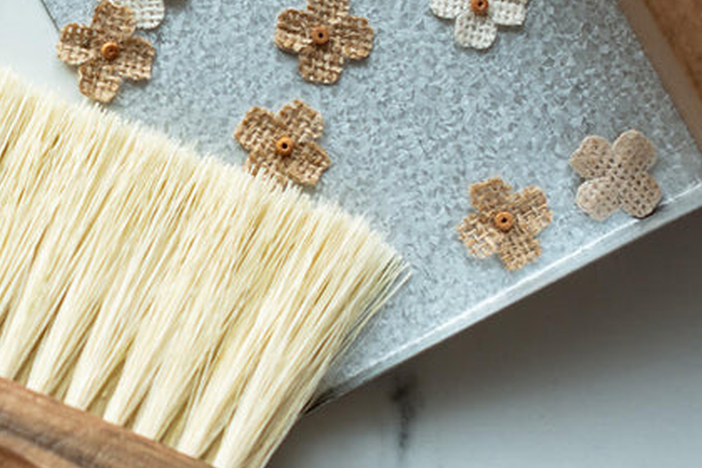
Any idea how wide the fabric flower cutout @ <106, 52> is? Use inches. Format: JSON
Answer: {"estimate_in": 0.9}
